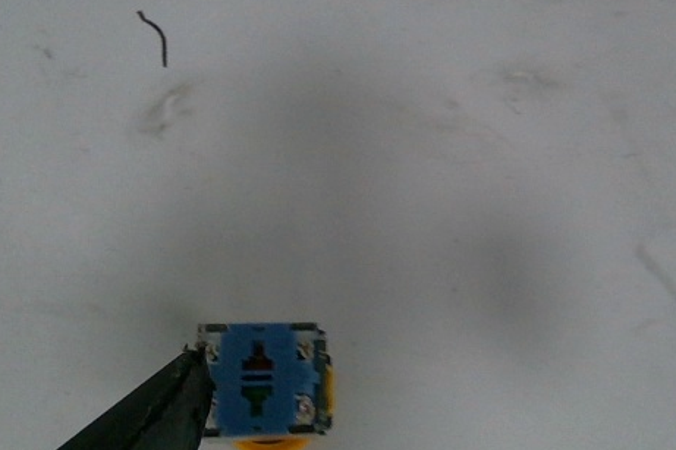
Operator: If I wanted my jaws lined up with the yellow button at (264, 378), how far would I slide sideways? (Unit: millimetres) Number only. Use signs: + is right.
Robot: -41
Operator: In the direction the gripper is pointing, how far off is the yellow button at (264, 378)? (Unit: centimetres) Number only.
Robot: 3.5
